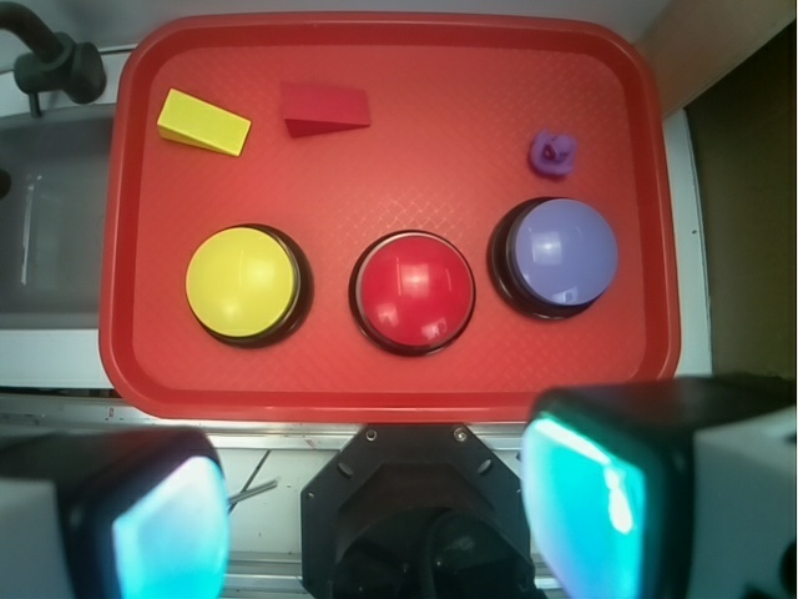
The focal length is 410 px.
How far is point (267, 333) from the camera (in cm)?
26.6
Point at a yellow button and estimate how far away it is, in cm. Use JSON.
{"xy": [241, 281], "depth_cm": 25.7}
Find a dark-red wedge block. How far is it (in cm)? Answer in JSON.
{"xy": [324, 109], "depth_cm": 28.6}
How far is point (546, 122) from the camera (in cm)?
30.3
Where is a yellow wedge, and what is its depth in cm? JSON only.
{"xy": [202, 122], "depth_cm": 28.6}
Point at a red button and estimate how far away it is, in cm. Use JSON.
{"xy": [413, 291], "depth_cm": 25.9}
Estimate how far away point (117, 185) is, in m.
0.286
